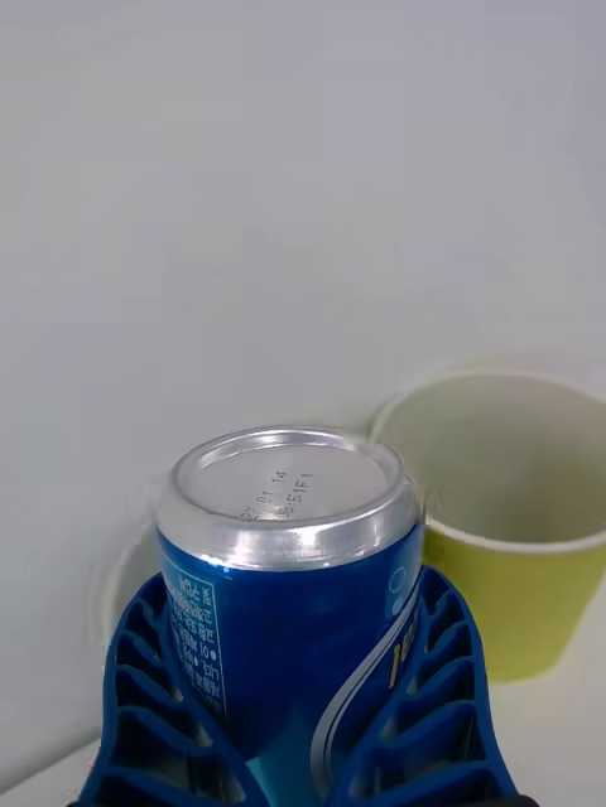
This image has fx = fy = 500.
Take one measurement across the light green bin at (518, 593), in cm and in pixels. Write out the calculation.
True span ≈ 24.0 cm
Edge pixels: (467, 374), (576, 626)
Apparent span = √((576 − 467)² + (626 − 374)²) = 275 px
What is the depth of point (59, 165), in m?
0.267
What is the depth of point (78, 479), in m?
0.345
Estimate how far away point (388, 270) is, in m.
0.379
